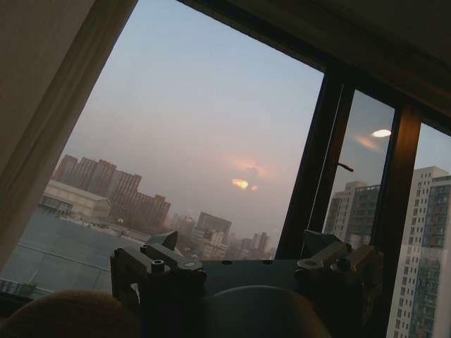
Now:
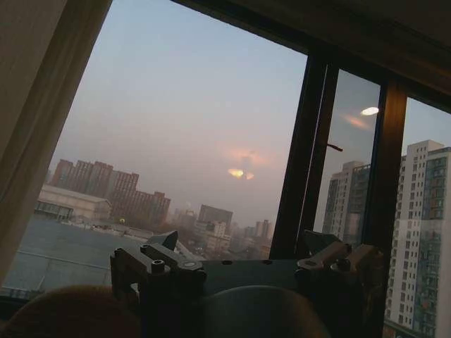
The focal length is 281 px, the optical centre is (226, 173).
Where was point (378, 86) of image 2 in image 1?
[393, 109]
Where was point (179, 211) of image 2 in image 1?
[178, 216]
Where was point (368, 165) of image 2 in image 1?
[372, 187]
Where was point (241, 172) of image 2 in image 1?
[245, 184]
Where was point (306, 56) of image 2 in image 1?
[322, 74]
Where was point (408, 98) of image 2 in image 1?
[422, 124]
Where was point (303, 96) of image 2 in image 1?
[315, 112]
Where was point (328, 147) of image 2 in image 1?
[339, 166]
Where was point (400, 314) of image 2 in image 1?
out of view
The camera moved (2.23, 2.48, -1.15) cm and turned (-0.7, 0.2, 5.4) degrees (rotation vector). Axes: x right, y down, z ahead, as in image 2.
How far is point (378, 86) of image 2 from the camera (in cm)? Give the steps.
Same point in image 1: (393, 109)
Lens distortion: small
Corrected for the turn = (393, 109) rotated by (0.7, -0.2, -5.4) degrees = (385, 90)
Disparity in x = 385 - 378 = 7 px, too small to triangulate
Depth by eye ≈ 144.1 cm
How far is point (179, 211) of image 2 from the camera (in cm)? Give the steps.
Same point in image 1: (178, 216)
Lens distortion: small
Corrected for the turn = (178, 216) rotated by (0.7, -0.2, -5.4) degrees = (181, 217)
Disparity in y = 217 - 211 = 6 px, too small to triangulate
Depth by eye ≈ 112.2 cm
